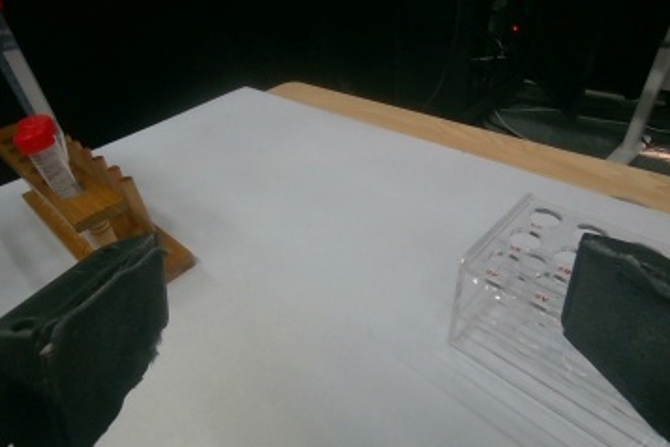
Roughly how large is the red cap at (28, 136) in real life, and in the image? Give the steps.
Physical span ≈ 2.6 cm
Endpoints: (15, 143), (53, 124)
Span in pixels = √((53 - 15)² + (143 - 124)²) = 42 px
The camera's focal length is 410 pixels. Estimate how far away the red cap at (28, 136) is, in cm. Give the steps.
Depth = focal length · physical span / span in pixels = 410 · 2.6 / 42 = 25.4 cm
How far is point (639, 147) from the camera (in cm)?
147.6
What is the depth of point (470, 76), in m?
1.620
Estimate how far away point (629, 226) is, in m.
0.319
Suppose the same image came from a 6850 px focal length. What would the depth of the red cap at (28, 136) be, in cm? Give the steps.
Depth = focal length · physical span / span in pixels = 6850 · 2.6 / 42 = 424.0 cm
